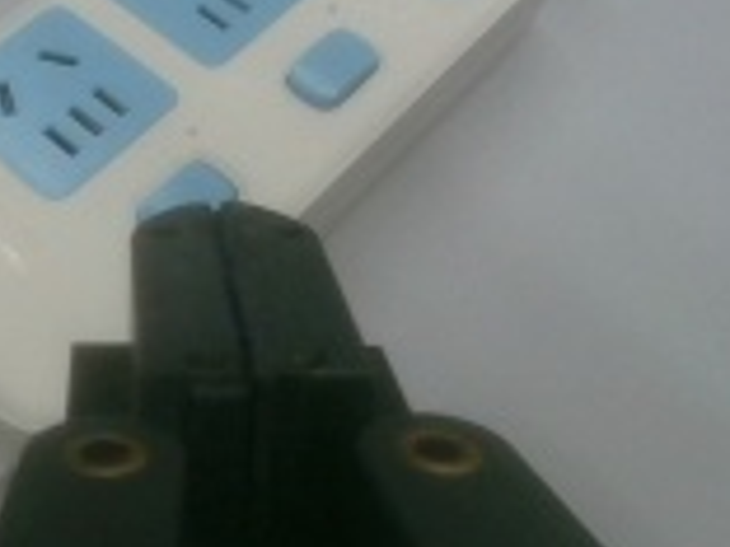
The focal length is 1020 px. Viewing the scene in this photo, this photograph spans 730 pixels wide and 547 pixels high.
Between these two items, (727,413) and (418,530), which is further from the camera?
(727,413)

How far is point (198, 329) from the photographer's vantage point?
0.088 m

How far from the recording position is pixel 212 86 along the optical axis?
0.191 meters

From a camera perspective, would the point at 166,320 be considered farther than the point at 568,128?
No

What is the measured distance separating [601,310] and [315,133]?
0.072m

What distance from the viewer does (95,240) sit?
170mm

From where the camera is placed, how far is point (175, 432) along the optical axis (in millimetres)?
81

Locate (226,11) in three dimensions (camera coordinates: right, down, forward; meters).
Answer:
(-0.027, -0.052, 0.200)

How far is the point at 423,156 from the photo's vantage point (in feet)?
0.756

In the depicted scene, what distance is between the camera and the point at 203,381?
0.082 metres

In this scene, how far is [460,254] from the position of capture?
0.724 ft

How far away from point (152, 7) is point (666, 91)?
12.4 centimetres

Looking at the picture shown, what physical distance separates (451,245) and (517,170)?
2.6 cm

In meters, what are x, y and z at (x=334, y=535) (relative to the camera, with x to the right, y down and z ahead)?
(-0.003, 0.020, 0.082)

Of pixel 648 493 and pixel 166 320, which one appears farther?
pixel 648 493

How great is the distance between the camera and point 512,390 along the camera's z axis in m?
0.209

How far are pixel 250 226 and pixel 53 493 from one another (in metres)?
0.055

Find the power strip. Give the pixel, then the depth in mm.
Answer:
[189,81], 190 mm
